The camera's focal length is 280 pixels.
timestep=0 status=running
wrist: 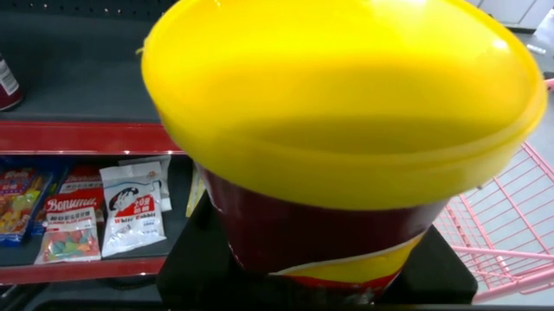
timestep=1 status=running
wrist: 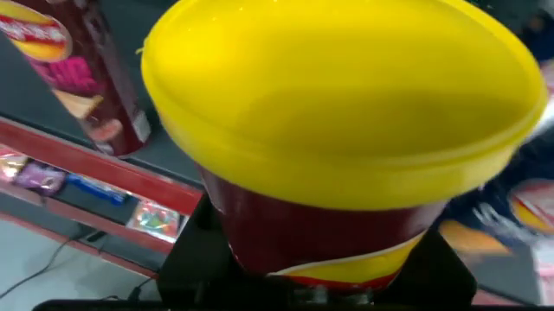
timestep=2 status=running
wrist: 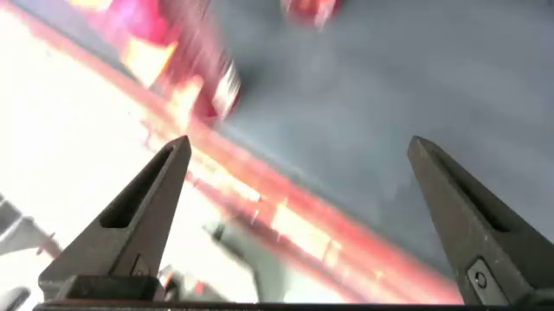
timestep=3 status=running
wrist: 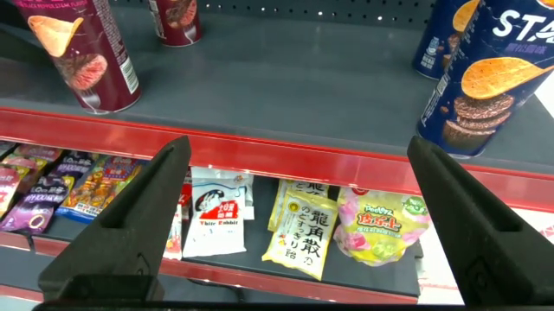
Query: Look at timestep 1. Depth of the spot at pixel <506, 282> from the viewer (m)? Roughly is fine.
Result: Looks like 0.31 m.
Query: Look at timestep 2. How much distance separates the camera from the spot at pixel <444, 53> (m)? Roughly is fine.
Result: I'd estimate 0.29 m.
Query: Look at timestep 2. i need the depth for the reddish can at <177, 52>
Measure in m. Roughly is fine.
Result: 0.19 m from the camera.
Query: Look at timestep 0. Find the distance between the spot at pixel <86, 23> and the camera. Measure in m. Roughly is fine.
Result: 0.51 m or so.
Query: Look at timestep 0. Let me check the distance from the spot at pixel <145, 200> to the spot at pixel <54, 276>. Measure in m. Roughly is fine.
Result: Roughly 0.25 m in a straight line.
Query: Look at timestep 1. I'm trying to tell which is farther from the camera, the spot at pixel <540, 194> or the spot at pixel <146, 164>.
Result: The spot at pixel <146, 164>, I'd say.
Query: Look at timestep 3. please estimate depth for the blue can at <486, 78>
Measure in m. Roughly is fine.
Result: About 0.22 m from the camera.
